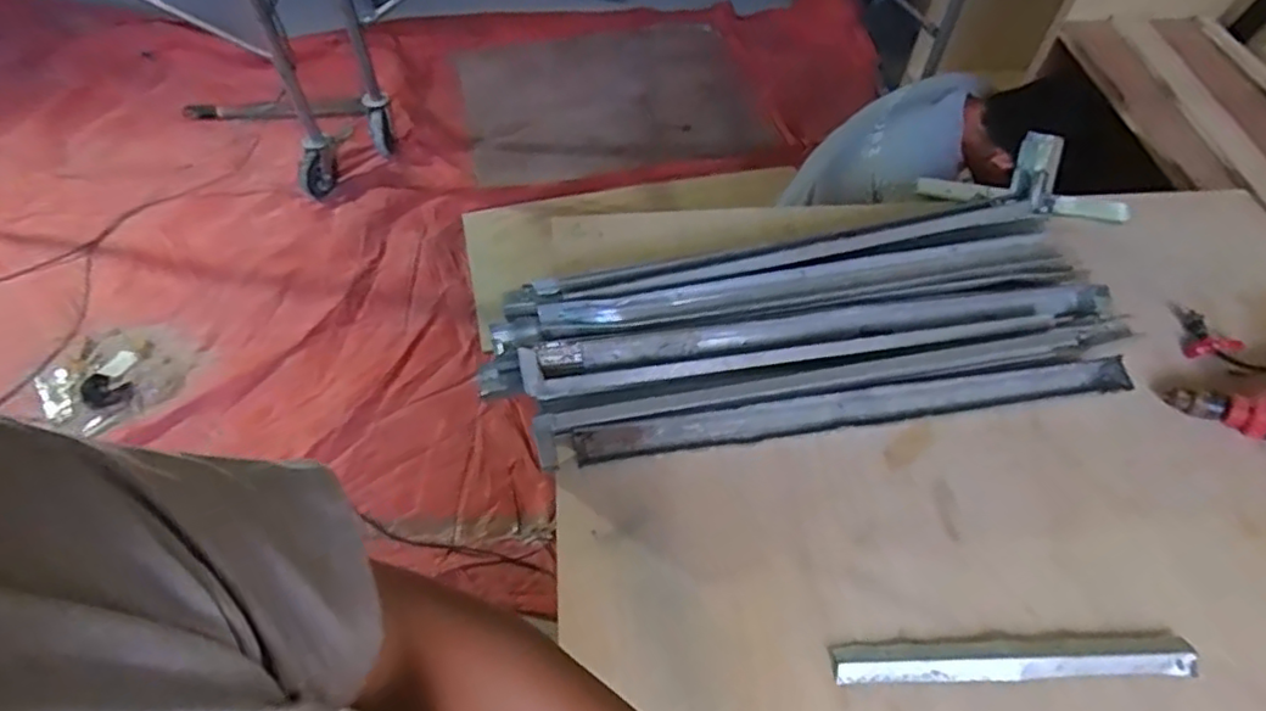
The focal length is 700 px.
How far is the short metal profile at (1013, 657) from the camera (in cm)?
77.2
